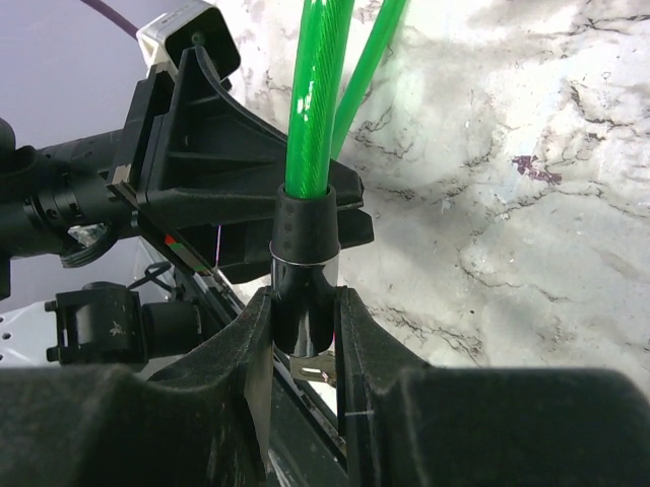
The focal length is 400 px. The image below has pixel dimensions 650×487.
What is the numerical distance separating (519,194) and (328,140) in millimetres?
126

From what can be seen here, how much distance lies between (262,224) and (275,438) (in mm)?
239

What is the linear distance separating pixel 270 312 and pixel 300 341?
17 millimetres

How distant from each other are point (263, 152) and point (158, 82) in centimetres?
7.6

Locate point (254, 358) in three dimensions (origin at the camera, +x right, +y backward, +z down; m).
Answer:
(-0.016, -0.088, 0.025)

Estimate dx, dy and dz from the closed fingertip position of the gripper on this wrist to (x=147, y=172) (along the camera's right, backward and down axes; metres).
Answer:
(-0.067, -0.010, -0.049)

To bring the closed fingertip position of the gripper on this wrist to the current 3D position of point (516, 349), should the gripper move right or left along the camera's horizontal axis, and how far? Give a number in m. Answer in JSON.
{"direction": "right", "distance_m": 0.098}

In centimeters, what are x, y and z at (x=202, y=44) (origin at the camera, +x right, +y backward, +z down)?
(-7.6, -23.9, -12.3)

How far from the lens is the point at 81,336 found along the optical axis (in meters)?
0.370

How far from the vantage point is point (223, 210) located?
0.520ft

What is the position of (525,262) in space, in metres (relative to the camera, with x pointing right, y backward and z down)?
(0.095, -0.190, 0.008)

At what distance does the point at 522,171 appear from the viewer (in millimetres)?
192

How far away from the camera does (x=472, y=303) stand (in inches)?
8.32

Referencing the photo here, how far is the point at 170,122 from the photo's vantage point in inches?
6.70

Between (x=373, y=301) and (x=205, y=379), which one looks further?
(x=373, y=301)

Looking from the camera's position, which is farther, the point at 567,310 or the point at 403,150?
the point at 403,150

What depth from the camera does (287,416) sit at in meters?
0.346

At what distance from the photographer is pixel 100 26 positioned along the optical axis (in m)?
0.530

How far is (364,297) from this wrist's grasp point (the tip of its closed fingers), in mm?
129

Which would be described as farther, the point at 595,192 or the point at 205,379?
the point at 595,192

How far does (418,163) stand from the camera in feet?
0.785

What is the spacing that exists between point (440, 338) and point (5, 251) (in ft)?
0.803

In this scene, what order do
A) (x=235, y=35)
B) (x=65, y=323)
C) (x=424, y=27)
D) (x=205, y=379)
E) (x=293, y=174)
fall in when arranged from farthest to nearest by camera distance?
(x=235, y=35) > (x=65, y=323) > (x=424, y=27) > (x=293, y=174) > (x=205, y=379)

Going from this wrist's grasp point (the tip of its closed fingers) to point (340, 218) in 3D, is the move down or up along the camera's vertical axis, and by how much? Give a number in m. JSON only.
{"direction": "up", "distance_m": 0.033}

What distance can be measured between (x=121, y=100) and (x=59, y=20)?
0.114 meters

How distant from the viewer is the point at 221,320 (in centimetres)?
44.4

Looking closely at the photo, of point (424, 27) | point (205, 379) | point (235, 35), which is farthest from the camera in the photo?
point (235, 35)
